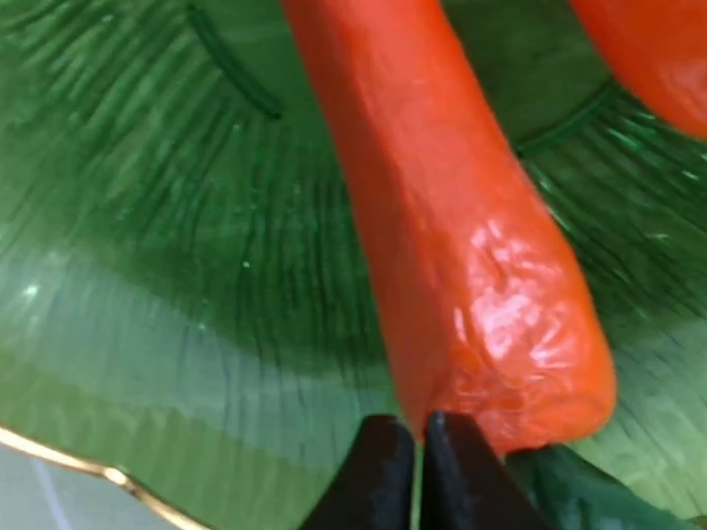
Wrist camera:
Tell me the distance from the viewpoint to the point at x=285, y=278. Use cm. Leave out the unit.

20.2

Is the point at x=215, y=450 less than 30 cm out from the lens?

yes

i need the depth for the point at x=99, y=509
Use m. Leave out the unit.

0.224

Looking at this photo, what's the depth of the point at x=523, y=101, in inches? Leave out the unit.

7.3

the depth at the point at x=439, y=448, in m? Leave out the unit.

0.103

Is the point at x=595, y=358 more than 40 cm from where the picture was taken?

no

